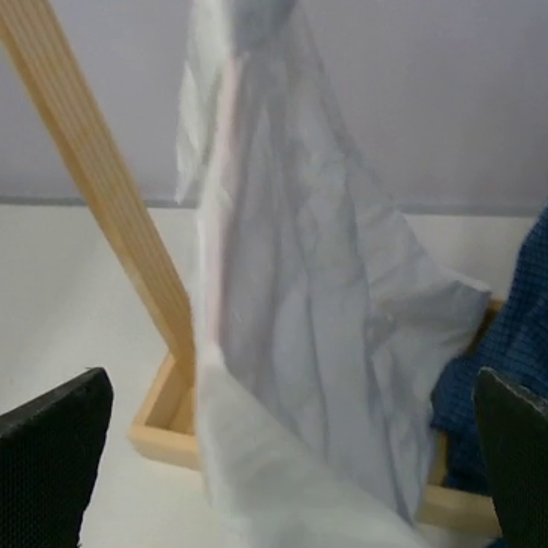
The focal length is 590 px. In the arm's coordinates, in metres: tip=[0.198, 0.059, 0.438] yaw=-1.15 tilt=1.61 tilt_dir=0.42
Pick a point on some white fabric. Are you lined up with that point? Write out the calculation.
White fabric: pixel (285, 465)
Where the gripper would land if lowered straight down: (332, 516)
Gap right in the image ≈ -0.015 m
Gap up in the image ≈ 0.012 m
Image right, in the arm's axes = (cos(yaw), sin(yaw)) = (cos(-1.15), sin(-1.15)) = (0.408, -0.913)
Image up, in the arm's axes = (-sin(yaw), cos(yaw)) = (0.913, 0.408)
Move = gap right * image right + gap up * image up = -0.015 * (0.408, -0.913) + 0.012 * (0.913, 0.408) = (0.005, 0.019) m
New position = tip + move = (0.198, 0.059) + (0.005, 0.019) = (0.203, 0.078) m
Distance to move = sqrt(0.005^2 + 0.019^2) = 0.01965 m
Lined up (within 0.02 m)? 0.01965 < 0.02, so yes
